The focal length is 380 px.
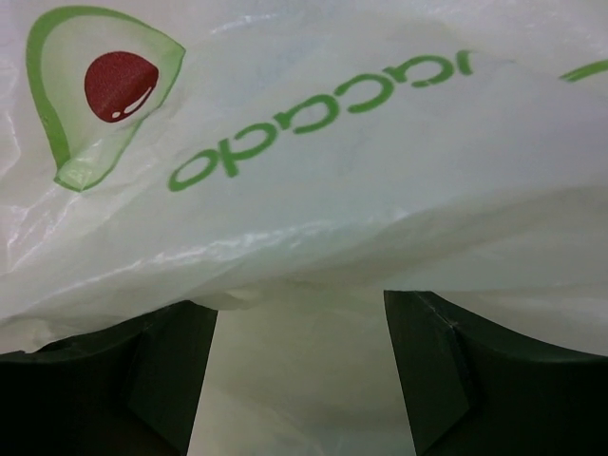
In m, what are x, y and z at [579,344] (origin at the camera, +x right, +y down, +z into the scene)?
(0.102, 0.043, 0.135)

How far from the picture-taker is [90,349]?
0.073 m

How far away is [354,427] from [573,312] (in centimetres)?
9.9

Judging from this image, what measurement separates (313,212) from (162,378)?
0.200 ft

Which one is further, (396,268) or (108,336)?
(396,268)

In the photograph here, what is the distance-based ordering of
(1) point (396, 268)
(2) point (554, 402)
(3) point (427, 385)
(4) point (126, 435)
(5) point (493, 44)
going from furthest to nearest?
(5) point (493, 44) → (1) point (396, 268) → (3) point (427, 385) → (4) point (126, 435) → (2) point (554, 402)

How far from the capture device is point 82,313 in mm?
116

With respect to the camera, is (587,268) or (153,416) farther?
(587,268)

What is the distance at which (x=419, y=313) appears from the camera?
0.104 meters

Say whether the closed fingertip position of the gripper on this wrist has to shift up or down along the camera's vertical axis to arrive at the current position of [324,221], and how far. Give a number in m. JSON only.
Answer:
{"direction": "up", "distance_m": 0.022}

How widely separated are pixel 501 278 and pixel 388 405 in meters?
0.072

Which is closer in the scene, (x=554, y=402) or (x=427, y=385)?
(x=554, y=402)

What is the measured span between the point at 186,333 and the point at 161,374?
0.063ft

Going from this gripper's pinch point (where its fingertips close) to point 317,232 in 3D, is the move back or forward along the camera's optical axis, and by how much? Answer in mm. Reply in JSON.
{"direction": "back", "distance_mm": 37}

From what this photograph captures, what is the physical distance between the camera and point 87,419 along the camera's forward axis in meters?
0.062

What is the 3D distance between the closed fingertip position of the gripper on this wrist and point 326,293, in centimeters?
3.9

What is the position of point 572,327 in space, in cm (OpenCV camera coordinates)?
(10.1, 3.7, 13.7)

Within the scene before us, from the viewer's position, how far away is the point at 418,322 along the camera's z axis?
0.104 m

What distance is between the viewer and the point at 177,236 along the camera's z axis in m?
0.117

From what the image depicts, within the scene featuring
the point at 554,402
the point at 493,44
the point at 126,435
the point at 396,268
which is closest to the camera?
the point at 554,402

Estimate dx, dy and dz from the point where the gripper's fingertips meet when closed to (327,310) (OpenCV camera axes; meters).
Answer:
(0.013, 0.020, 0.033)

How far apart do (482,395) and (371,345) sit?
0.107m

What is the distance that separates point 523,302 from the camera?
0.478 ft

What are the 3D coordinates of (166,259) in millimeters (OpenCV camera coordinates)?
(-40, 10, 112)

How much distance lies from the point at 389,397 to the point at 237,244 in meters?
0.104

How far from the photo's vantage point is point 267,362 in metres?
0.183

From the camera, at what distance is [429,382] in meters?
0.095
